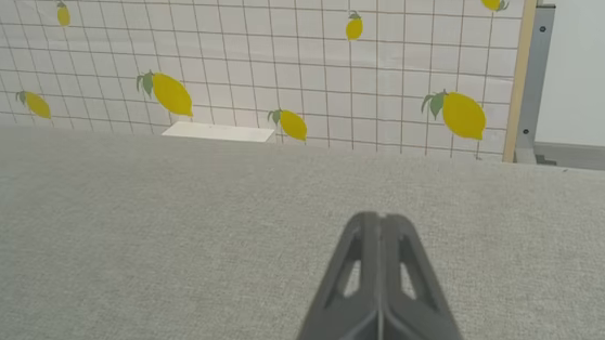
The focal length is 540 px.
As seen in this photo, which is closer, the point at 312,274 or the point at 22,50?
the point at 312,274

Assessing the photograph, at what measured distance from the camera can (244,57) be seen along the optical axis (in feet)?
3.37

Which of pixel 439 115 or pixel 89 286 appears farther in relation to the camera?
pixel 439 115

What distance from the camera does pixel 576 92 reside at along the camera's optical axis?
3.196 ft

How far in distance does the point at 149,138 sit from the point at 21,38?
2.559 feet

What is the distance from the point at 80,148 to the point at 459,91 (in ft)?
2.07

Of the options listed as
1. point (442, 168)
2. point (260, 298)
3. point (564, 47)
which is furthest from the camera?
point (564, 47)

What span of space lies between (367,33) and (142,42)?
44.5 centimetres

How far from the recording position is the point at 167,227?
40.0 centimetres

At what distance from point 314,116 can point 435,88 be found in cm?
23.8

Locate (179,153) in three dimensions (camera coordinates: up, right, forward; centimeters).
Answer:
(1.5, -11.1, 51.3)

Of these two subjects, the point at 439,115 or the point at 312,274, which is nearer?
the point at 312,274

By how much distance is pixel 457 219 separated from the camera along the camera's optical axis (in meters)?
0.38

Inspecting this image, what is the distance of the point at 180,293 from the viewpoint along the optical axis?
0.34 meters

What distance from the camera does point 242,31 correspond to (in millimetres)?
1004

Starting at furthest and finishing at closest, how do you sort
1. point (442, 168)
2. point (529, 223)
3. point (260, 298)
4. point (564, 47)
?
point (564, 47) > point (442, 168) > point (529, 223) > point (260, 298)

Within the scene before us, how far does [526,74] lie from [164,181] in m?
0.70

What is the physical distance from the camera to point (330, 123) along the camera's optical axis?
1.04m

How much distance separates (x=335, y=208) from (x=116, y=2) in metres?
0.82

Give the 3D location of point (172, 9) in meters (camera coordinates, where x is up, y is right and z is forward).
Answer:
(0.296, -0.233, 1.025)

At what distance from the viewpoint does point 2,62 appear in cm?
121.0

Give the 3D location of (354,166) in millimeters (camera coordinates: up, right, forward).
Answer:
(3, 47, 466)

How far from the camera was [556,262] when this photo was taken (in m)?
0.33
